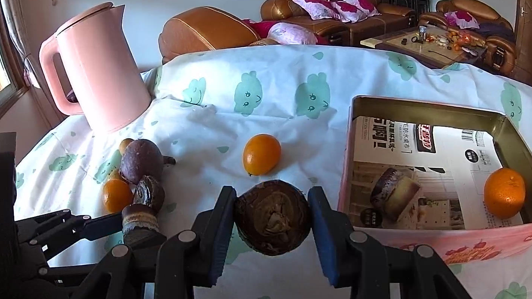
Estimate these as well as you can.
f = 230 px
Does sliding the round dark brown fruit at (272, 214) across to the orange at (262, 151) bring it closer to the camera or take it farther from the camera?
A: closer
B: farther
=> B
in the photo, does the orange at (262, 151) have to go down or up to get to the round dark brown fruit at (272, 214)?
A: up
B: down
=> B
Is the orange at (262, 151) narrow enough for a 2 inches grip?
A: No
B: Yes
=> B
